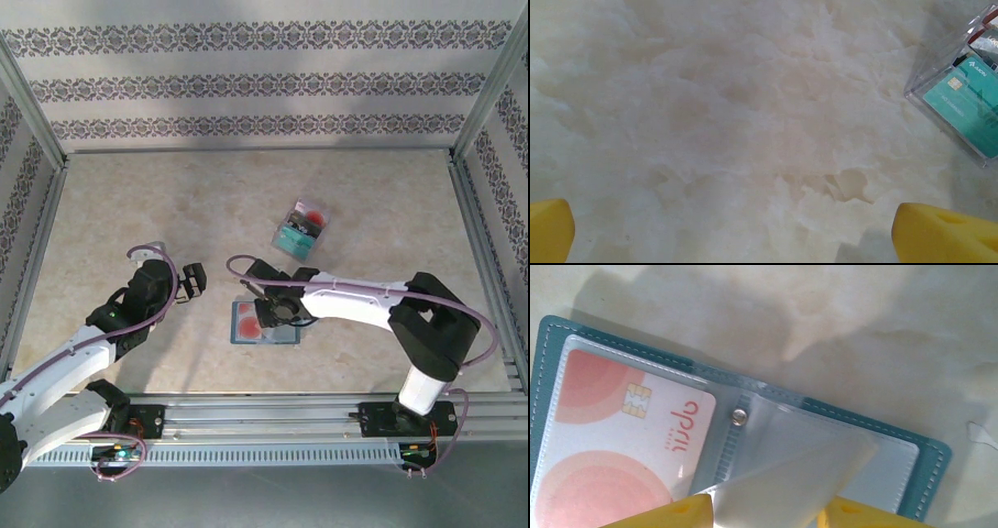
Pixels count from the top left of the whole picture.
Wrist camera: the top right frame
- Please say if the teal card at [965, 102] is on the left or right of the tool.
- Right.
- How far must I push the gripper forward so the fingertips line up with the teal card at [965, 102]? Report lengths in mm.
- ~202 millimeters.
